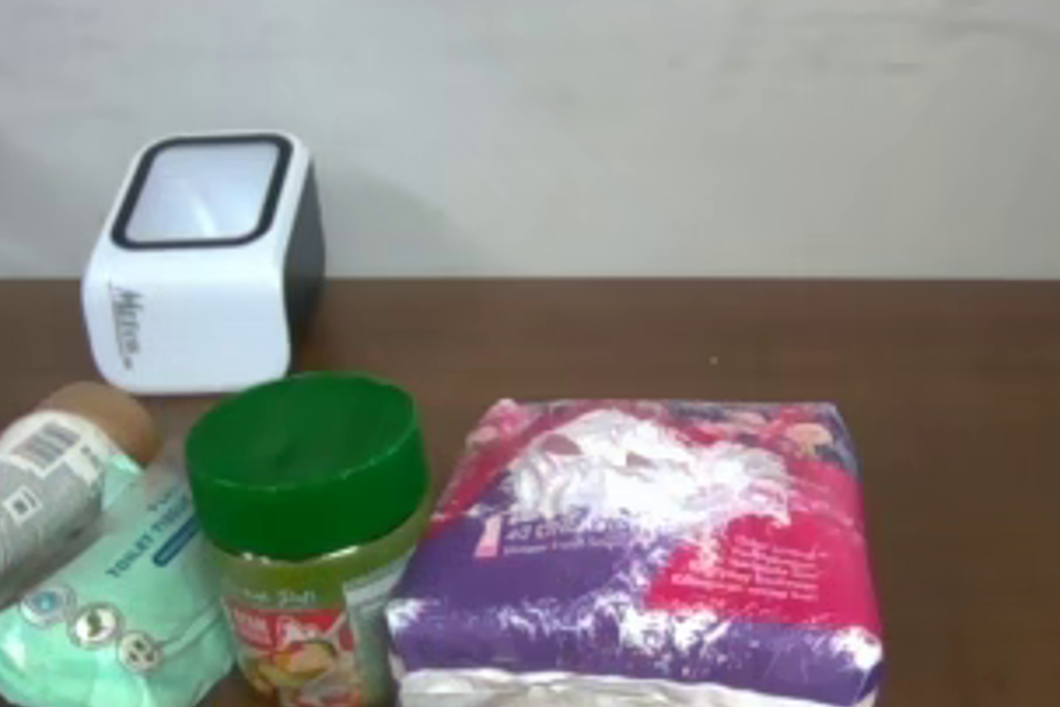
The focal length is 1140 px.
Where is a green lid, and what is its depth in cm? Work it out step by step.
Position in the image: (306, 460)
Edge pixels: (192, 491), (417, 441)
Apparent size = √((417 - 192)² + (491 - 441)²) = 230 px
Actual size ≈ 6.1 cm
Depth = focal length × actual size / apparent size = 1140 × 6.1 / 230 = 30.2 cm
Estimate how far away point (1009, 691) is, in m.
0.348
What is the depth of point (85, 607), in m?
0.317
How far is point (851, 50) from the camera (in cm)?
57.0
